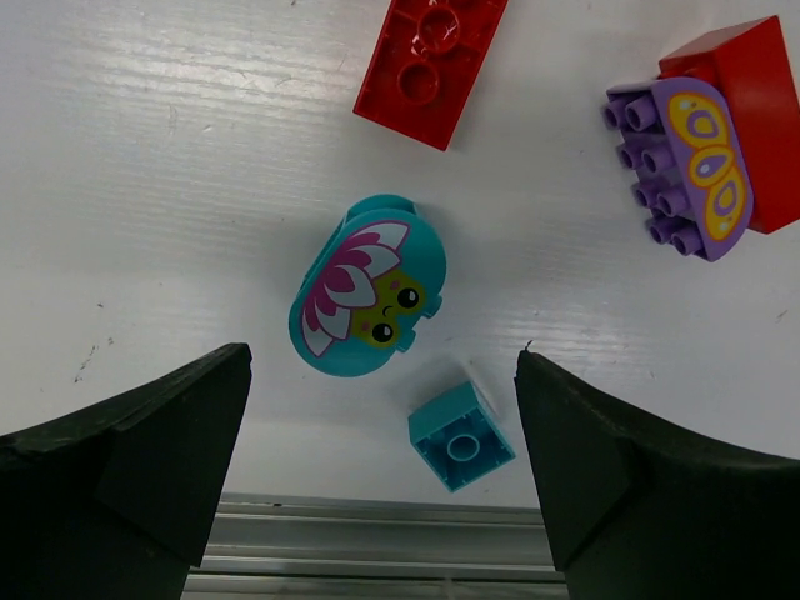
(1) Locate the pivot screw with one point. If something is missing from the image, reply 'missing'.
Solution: missing
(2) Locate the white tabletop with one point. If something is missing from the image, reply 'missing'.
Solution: (163, 189)
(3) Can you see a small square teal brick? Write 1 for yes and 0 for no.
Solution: 1
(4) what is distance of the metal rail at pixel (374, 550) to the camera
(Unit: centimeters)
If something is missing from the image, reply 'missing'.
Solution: 26.0
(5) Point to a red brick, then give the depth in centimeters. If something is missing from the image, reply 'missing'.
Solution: (429, 58), 14.7 centimetres
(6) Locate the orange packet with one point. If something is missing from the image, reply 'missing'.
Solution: missing
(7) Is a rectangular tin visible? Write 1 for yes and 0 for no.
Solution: 0
